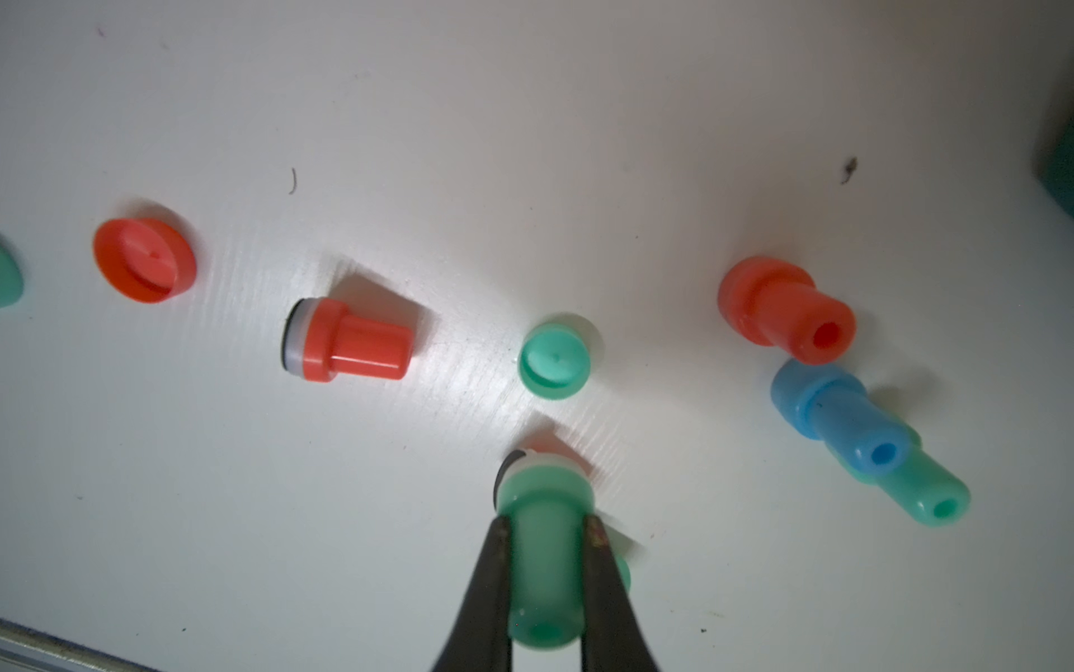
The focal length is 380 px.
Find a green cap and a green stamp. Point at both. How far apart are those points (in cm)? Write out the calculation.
Green cap: pixel (554, 357), depth ≈ 14.0 cm
Green stamp: pixel (546, 559), depth ≈ 7.6 cm
Offset in the image plane ≈ 3.4 cm
Depth offset = 14.0 - 7.6 = 6.4 cm
Straight-line distance = √(offset in the image plane² + depth offset²) = √(3.4² + 6.4²) = 7.2 cm
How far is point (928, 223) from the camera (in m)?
0.13
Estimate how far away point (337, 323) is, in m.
0.12
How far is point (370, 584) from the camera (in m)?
0.18
